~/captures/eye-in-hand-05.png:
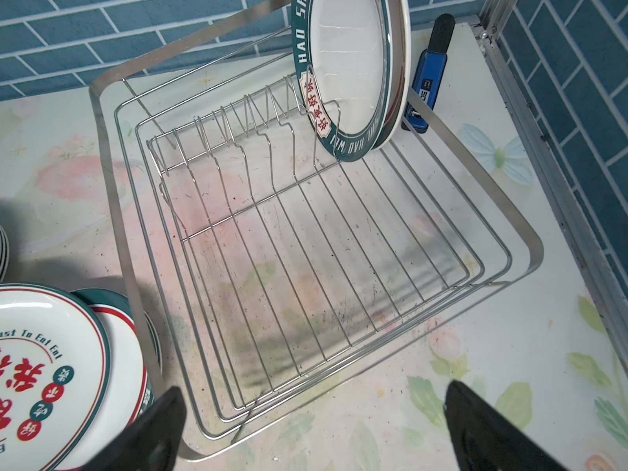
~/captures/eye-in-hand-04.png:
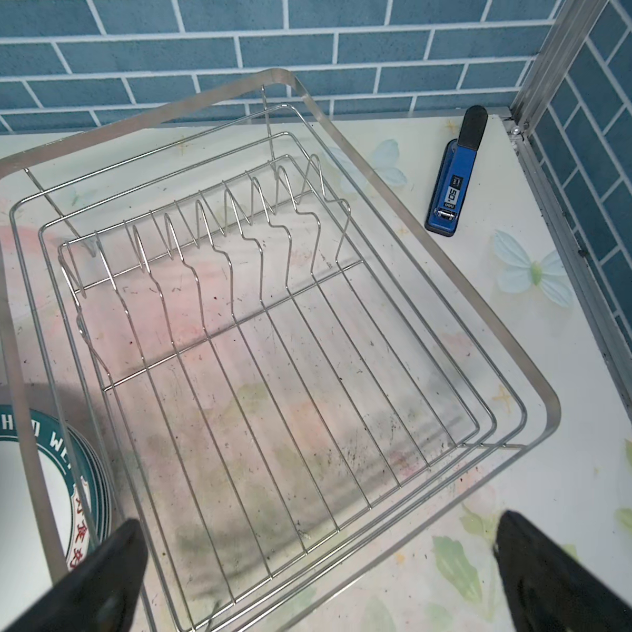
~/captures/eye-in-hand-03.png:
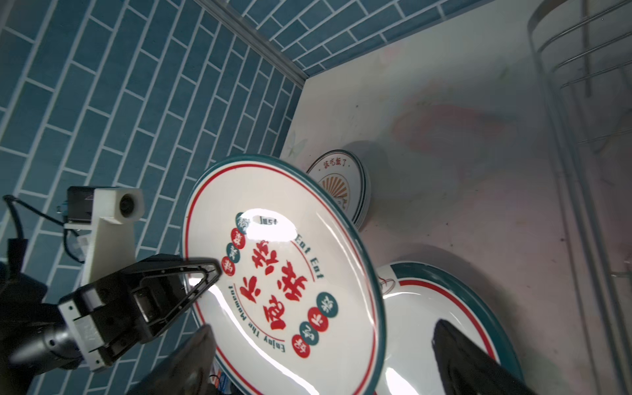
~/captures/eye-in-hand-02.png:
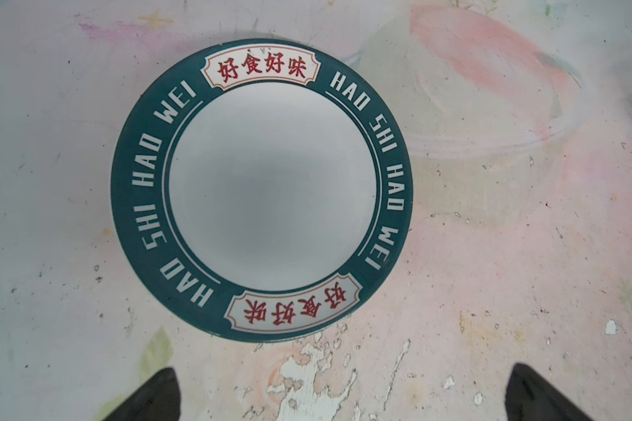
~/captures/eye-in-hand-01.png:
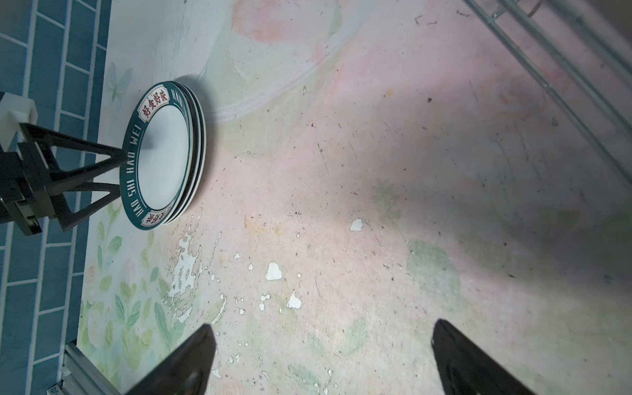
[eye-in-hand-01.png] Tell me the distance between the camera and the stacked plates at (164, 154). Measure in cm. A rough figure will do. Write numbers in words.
Thirty-one centimetres
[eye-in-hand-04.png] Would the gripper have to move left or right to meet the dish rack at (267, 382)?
Left
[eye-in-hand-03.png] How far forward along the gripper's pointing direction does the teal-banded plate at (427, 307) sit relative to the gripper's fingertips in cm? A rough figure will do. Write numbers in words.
Thirteen centimetres
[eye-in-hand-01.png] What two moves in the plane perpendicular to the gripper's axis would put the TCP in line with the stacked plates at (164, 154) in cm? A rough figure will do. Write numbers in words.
Left by twenty-two centimetres and up by one centimetre
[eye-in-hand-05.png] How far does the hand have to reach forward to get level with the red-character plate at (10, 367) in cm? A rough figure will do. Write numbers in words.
Fifteen centimetres
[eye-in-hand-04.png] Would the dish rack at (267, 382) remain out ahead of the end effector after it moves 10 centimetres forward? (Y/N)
Y
